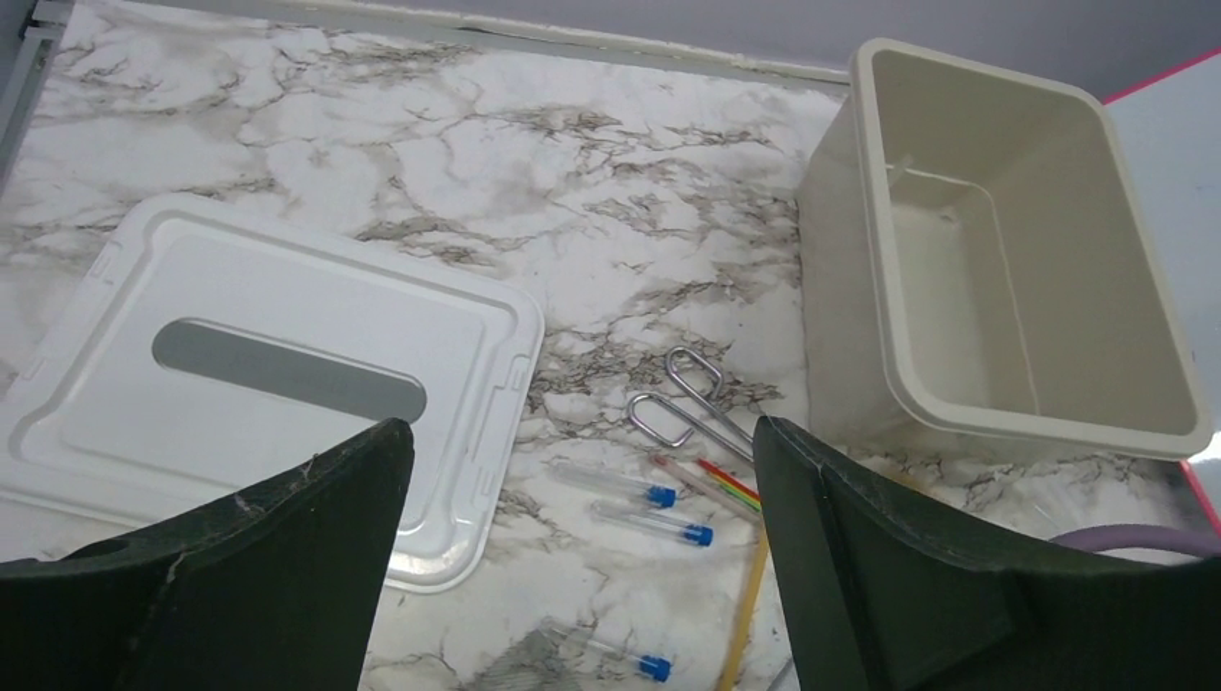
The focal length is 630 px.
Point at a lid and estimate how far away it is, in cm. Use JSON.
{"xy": [252, 334], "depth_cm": 40.1}
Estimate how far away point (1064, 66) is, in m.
0.68
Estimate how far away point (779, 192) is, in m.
0.56
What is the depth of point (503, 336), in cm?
44.0
